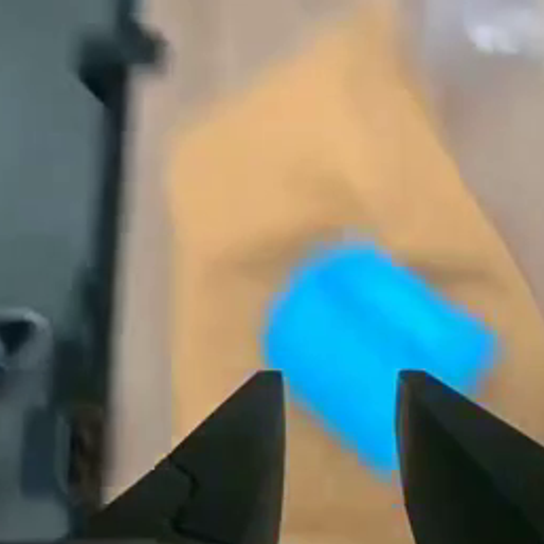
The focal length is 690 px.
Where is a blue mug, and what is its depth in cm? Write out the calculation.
Location: (377, 343)
Opposite edges: (314, 411), (426, 281)
Size in pixels = sqrt((426 - 314)^2 + (411 - 281)^2) = 172 px
Real size: about 7.8 cm
Depth = focal length * real size / size in pixels = 690 * 7.8 / 172 = 31.3 cm
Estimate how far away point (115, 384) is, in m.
0.407
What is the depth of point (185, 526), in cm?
6.0
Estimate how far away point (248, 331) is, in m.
0.381
